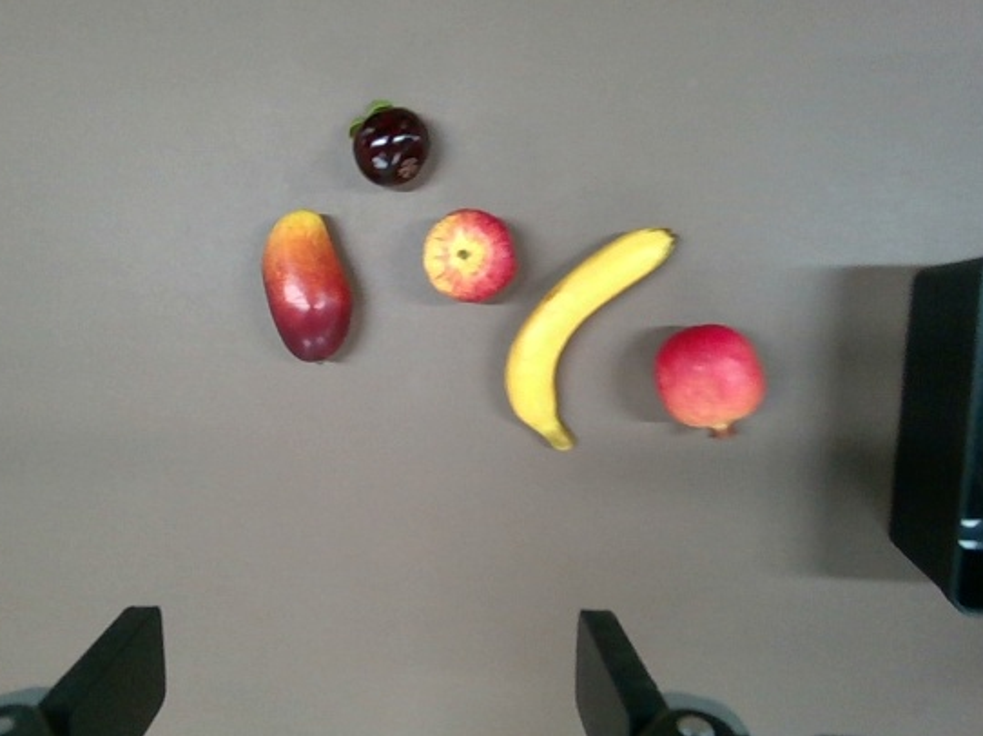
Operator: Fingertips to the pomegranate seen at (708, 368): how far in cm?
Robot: Around 40.6 centimeters.
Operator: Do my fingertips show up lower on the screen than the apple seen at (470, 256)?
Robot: Yes.
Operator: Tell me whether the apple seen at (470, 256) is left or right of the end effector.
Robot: Right.
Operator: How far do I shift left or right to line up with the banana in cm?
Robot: 17.7 centimeters right.
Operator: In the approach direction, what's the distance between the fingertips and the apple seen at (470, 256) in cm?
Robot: Around 37.0 centimeters.
